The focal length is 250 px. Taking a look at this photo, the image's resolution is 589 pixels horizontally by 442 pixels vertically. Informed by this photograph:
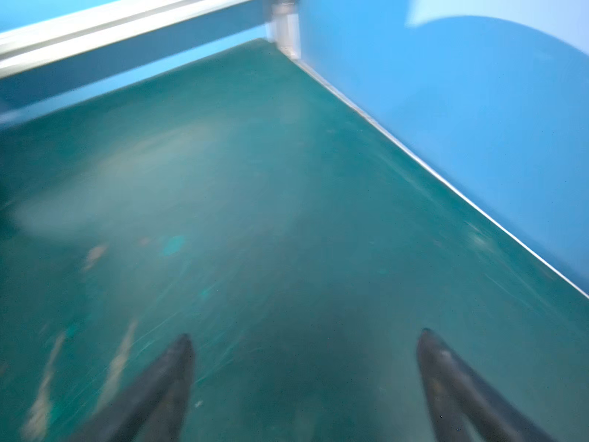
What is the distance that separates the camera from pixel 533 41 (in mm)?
163

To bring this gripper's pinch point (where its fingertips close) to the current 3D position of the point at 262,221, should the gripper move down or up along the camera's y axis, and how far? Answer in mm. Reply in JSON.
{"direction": "up", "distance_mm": 46}

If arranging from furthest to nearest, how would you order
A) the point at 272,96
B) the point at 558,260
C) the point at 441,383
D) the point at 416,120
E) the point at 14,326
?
the point at 272,96 → the point at 416,120 → the point at 558,260 → the point at 14,326 → the point at 441,383

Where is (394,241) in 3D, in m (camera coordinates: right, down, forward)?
(0.081, 0.015, 0.201)

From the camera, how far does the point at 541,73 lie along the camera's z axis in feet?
0.548

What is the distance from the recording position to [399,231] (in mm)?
204

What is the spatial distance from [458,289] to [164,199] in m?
0.261

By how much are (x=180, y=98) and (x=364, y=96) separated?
0.249m

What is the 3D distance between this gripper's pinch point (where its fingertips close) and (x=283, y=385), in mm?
82

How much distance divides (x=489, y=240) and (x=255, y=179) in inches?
8.08

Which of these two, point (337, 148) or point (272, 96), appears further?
point (272, 96)

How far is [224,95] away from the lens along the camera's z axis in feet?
1.071

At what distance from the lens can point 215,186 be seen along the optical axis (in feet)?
0.804

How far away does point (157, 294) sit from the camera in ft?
0.639

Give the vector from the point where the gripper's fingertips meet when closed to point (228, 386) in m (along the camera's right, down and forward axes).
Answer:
(-0.043, 0.053, 0.066)

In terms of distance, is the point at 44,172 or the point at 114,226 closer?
the point at 114,226

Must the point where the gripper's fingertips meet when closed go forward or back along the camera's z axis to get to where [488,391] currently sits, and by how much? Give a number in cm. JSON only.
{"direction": "back", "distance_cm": 3.0}

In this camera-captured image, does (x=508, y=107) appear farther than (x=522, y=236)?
No

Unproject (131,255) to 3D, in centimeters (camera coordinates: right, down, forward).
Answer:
(-13.8, 2.7, 21.3)

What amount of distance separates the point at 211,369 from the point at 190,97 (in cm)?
30.9

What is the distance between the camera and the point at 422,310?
17.4cm

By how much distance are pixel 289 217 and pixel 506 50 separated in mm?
204

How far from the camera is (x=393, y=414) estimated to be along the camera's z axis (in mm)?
148

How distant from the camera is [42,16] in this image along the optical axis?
270mm

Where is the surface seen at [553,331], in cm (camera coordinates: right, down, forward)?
(16.7, 6.7, 16.1)

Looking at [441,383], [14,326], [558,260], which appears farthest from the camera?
[558,260]

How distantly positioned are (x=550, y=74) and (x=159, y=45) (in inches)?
17.14
